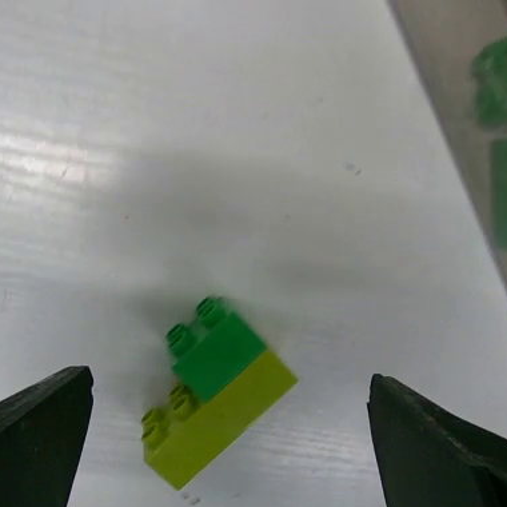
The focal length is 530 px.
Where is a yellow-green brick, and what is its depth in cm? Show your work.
Location: (187, 432)
Opposite edges: (148, 465), (272, 352)
Span in the image = sqrt((272 - 148)^2 + (465 - 352)^2) = 168 px
Physical span ≈ 6.2 cm
Depth = focal length * physical span / span in the image = 530 * 6.2 / 168 = 19.6 cm
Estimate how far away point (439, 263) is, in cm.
23.5
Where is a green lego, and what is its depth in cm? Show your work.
Location: (211, 347)
Opposite edges: (178, 376), (241, 318)
Span in the image = sqrt((241 - 178)^2 + (376 - 318)^2) = 86 px
Physical span ≈ 3.1 cm
Depth = focal length * physical span / span in the image = 530 * 3.1 / 86 = 19.1 cm
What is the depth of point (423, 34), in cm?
19.9
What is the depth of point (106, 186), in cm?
19.8
